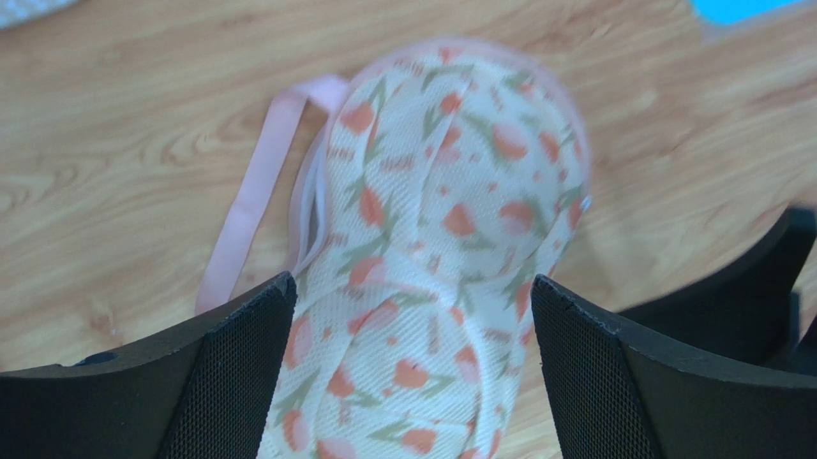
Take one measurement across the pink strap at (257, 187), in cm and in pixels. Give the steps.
Real size ≈ 16.3 cm
Opposite edges: (199, 288), (321, 76)
Size in pixels = √((321 - 199)² + (288 - 76)²) = 245 px
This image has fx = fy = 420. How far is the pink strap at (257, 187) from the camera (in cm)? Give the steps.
Depth = focal length × real size / size in pixels = 420 × 16.3 / 245 = 27.9 cm
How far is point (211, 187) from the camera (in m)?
0.269
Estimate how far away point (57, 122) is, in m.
0.253
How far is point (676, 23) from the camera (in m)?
0.341
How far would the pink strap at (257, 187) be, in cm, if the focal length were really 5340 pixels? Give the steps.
Depth = focal length × real size / size in pixels = 5340 × 16.3 / 245 = 355.3 cm
